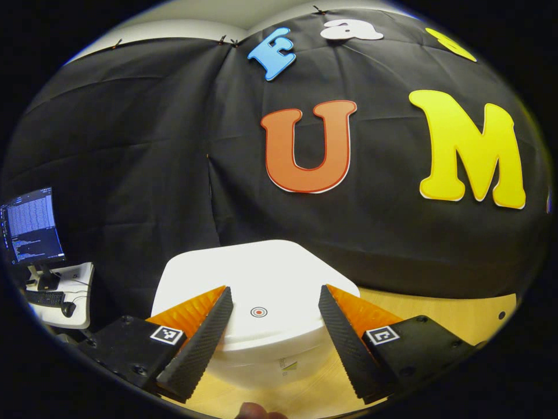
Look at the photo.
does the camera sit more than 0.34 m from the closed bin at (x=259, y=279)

no

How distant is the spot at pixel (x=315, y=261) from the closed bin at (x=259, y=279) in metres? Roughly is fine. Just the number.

0.08

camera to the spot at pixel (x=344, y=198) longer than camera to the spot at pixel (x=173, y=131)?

no

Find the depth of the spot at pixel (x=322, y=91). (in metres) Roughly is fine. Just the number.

0.42

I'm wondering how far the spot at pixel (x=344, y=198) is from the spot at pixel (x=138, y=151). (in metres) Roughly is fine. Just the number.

0.77

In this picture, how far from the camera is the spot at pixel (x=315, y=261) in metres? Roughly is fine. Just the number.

0.22

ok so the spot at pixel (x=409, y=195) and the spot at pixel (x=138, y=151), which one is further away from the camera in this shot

spot at pixel (x=138, y=151)

